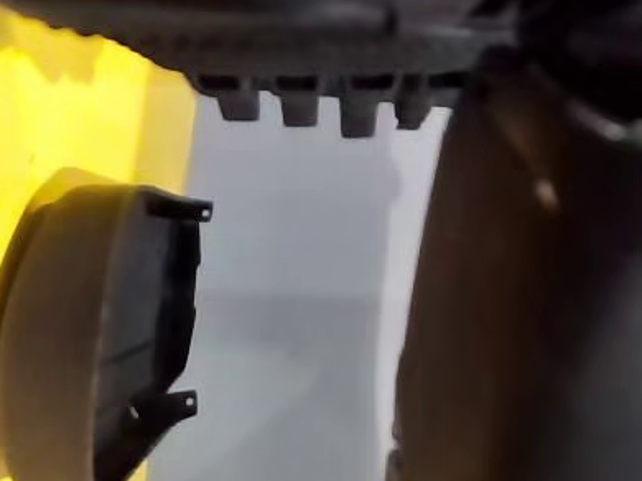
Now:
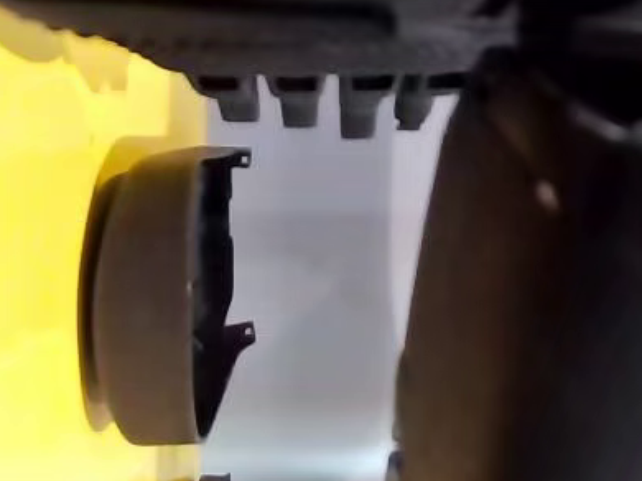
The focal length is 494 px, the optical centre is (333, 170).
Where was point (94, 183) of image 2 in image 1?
[26, 206]
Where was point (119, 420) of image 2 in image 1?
[12, 468]
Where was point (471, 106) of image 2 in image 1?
on the gripper
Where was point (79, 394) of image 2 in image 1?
out of view
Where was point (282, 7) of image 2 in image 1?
on the gripper
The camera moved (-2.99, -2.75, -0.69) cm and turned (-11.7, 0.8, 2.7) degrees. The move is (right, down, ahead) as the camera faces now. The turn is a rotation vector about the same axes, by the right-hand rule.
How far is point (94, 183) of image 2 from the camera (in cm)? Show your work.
Match in image 1: (26, 206)
Lens distortion: small
Corrected for the turn = (26, 206) rotated by (11.7, -0.8, -2.7) degrees = (15, 119)
Shift in x = 15 - 94 = -79 px
Pixels from centre = 15 - 333 = -318 px
Depth = (focal length · move right - pixels from centre · move ahead) / shift = (494 · (-2.99) - (-318) · (-0.69)) / (-79) = (-1477.06 - 219.42) / (-79) = -1696.48 / (-79) = 21.5 cm
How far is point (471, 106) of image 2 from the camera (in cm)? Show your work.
Match in image 1: it moves with the camera, so can't triangulate
Depth ≈ 6.0 cm
